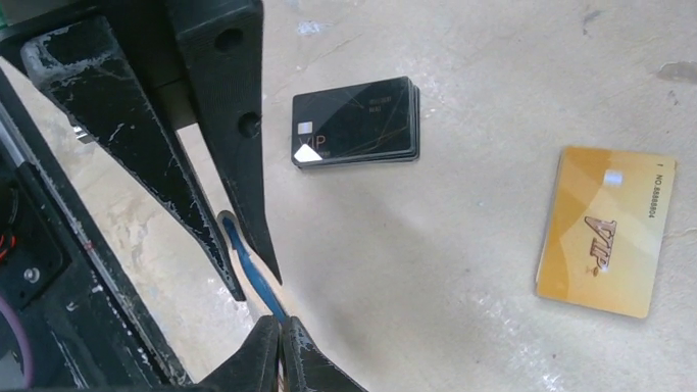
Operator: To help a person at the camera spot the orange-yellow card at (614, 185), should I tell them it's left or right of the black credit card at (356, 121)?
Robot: right
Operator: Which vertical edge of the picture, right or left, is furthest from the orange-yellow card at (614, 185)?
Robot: left
